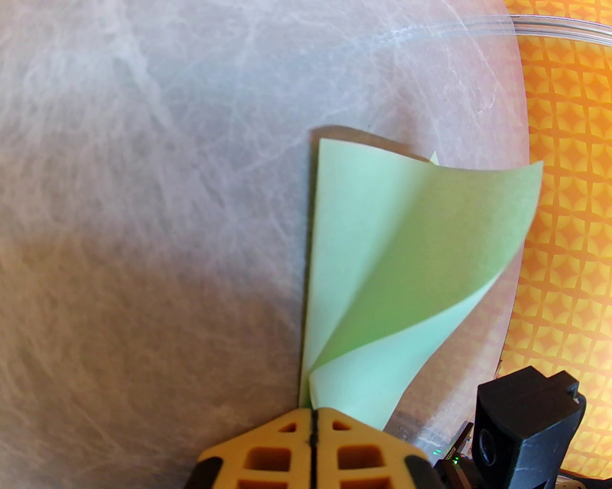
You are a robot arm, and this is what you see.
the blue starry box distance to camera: blue starry box not found
